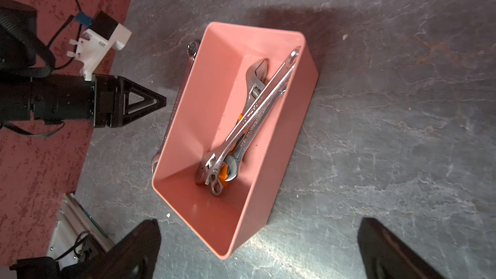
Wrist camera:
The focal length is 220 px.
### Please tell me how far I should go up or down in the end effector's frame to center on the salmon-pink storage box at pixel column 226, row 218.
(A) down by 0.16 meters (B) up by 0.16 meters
A

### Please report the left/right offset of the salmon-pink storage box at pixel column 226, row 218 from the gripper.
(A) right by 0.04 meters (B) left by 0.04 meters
B

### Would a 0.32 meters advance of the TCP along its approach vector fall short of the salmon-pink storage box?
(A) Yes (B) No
B

